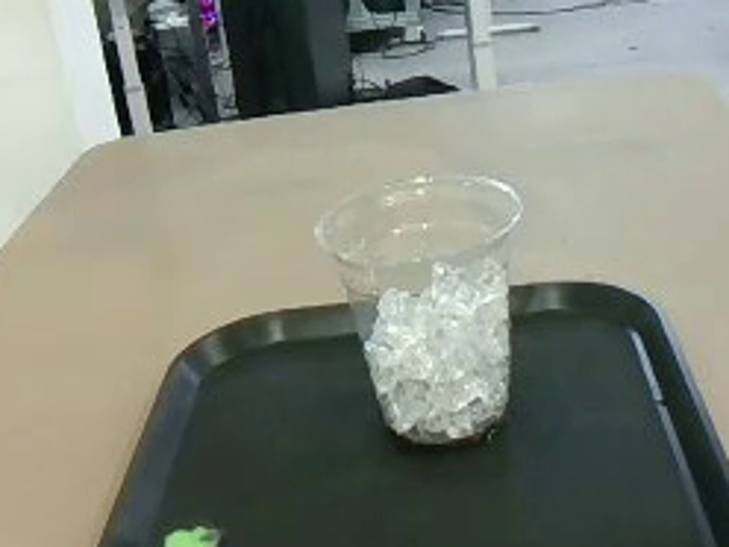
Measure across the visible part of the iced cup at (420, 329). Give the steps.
Actual size ~ 11.6 cm
Endpoints: (420, 177), (420, 442)
Apparent size = 442 - 177 = 265 px
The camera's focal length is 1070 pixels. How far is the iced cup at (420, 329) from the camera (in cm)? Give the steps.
Depth = focal length * actual size / apparent size = 1070 * 11.6 / 265 = 46.8 cm
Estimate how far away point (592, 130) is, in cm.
82.0
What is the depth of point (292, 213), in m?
0.752
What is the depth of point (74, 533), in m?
0.438
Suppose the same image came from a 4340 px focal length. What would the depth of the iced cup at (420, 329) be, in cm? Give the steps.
Depth = focal length * actual size / apparent size = 4340 * 11.6 / 265 = 190.0 cm
